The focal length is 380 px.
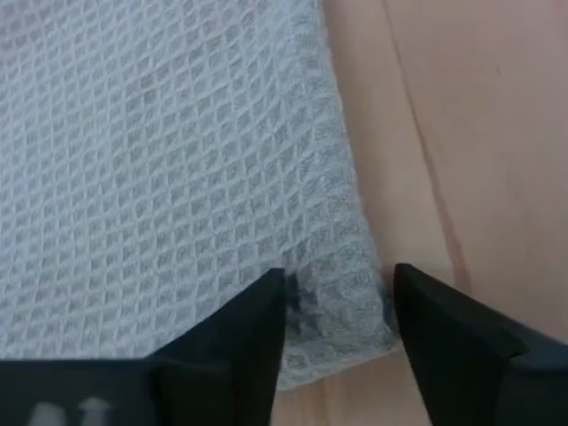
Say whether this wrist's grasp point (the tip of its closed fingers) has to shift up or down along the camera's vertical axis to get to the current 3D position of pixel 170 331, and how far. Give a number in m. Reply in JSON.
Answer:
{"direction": "down", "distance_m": 0.019}

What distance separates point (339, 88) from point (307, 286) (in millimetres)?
60

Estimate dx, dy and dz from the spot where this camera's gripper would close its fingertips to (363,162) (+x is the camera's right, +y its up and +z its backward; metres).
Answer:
(0.008, 0.035, 0.000)

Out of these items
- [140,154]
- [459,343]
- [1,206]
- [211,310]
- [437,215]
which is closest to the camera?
[459,343]

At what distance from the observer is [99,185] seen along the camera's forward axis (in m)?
0.151

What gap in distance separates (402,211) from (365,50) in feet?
0.163

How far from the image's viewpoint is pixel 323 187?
110 mm

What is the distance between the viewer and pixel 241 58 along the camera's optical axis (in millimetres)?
131

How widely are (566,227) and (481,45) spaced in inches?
2.05

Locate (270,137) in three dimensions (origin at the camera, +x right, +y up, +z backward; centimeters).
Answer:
(-0.4, 2.4, -12.2)

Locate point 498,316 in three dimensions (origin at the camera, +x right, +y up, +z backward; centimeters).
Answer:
(4.1, -2.0, -7.1)

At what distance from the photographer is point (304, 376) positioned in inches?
4.19

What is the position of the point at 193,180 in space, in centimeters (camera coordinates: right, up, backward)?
(-3.1, 1.1, -13.4)

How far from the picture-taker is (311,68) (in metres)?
0.116

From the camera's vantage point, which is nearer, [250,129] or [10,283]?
[250,129]

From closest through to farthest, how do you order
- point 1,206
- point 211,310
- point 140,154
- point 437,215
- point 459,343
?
1. point 459,343
2. point 437,215
3. point 211,310
4. point 140,154
5. point 1,206

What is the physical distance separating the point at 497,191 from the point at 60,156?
0.530 ft

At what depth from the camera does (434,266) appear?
99mm

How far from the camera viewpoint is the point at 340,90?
0.376ft

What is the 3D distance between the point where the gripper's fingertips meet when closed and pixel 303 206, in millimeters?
24

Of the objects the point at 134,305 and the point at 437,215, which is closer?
the point at 437,215

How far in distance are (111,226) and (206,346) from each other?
0.100 meters

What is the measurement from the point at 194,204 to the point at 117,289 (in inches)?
1.69

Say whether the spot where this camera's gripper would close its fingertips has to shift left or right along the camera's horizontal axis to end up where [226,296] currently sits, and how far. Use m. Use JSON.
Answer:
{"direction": "left", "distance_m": 0.033}

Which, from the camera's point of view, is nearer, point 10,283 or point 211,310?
point 211,310

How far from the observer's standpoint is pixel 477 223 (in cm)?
9.5

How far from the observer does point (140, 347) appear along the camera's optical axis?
0.433ft
